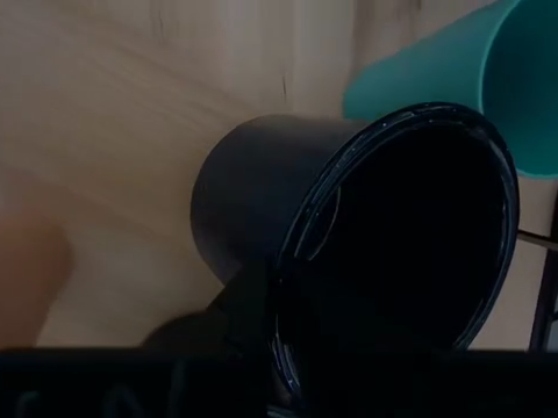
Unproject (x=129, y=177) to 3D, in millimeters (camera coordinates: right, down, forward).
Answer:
(-80, -17, 195)

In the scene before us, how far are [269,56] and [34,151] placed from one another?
0.152 m

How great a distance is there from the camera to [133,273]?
204mm

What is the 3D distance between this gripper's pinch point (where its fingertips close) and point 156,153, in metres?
0.120

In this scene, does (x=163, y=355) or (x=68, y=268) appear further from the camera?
(x=68, y=268)

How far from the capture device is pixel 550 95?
0.190 m

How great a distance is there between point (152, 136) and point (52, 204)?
0.063 meters

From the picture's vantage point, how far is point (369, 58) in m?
0.270

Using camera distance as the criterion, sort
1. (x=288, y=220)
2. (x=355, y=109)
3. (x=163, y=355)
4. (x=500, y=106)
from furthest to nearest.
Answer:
1. (x=355, y=109)
2. (x=500, y=106)
3. (x=288, y=220)
4. (x=163, y=355)

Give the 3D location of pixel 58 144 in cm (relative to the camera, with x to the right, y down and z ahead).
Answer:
(-11.3, -3.3, 18.3)

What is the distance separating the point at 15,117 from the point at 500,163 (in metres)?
0.211

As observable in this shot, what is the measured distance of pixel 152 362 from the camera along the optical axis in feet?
0.111

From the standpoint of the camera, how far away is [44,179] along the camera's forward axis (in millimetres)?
184

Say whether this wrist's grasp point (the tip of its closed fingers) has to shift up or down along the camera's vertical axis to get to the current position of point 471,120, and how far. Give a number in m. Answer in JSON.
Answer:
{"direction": "up", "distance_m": 0.047}

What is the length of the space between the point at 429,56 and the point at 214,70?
0.124 m

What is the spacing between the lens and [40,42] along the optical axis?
6.83 inches

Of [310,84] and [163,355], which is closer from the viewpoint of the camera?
[163,355]

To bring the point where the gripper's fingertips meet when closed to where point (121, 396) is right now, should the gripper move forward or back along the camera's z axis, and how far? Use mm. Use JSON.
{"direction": "back", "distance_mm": 76}

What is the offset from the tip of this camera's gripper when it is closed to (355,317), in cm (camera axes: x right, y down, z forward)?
(1.3, 0.0, -4.0)

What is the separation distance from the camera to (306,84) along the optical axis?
0.847 feet

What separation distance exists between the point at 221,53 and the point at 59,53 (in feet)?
0.314

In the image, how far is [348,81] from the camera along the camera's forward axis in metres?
0.267

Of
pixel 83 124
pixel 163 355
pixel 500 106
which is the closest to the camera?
pixel 163 355

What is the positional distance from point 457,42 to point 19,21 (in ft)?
0.662

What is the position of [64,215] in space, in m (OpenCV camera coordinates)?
(-0.113, 0.003, 0.189)

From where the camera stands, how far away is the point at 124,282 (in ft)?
0.667

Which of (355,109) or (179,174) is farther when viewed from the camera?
(355,109)
